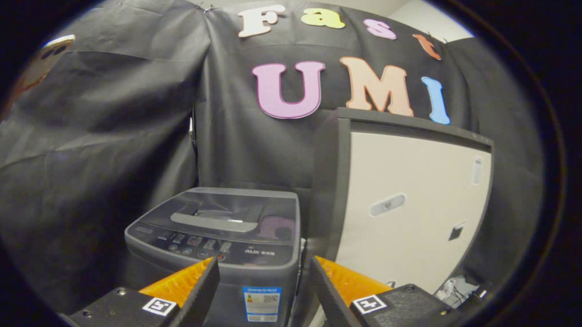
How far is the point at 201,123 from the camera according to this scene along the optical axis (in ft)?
2.220

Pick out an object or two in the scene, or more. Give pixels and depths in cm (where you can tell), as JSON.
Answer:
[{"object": "grey top-loading washing machine", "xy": [219, 256]}, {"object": "grey handle", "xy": [213, 221], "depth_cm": 36.3}]

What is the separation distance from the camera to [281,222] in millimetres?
390

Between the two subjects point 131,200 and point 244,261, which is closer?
point 244,261

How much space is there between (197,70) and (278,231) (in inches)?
29.69

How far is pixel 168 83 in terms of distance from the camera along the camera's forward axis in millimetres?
502

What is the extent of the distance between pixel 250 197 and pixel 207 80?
0.572 m

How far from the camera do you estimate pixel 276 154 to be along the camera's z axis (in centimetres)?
69.0

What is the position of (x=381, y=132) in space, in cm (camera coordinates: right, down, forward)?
(12.2, -5.1, 23.1)

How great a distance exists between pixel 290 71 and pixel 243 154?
40.0 cm

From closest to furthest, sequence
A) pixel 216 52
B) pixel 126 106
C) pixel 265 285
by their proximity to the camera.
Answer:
pixel 265 285, pixel 126 106, pixel 216 52

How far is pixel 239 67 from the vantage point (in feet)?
2.039

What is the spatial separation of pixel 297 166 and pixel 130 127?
593 mm

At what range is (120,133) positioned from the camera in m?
0.366

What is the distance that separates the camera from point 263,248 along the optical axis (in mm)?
291

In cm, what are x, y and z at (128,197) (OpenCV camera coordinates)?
(-49.7, 10.6, 41.3)

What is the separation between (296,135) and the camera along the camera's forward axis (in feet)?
2.221

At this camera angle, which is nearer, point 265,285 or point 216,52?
point 265,285
